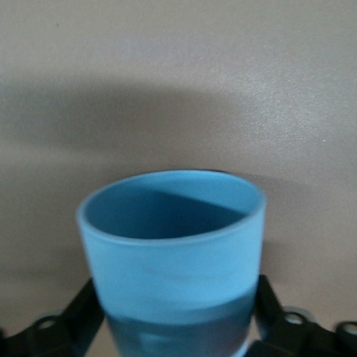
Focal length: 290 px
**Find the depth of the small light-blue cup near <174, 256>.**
Approx. 0.099 metres.

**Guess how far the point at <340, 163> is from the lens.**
Approx. 0.151 metres.

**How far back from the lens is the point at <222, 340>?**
Approx. 0.117 metres.

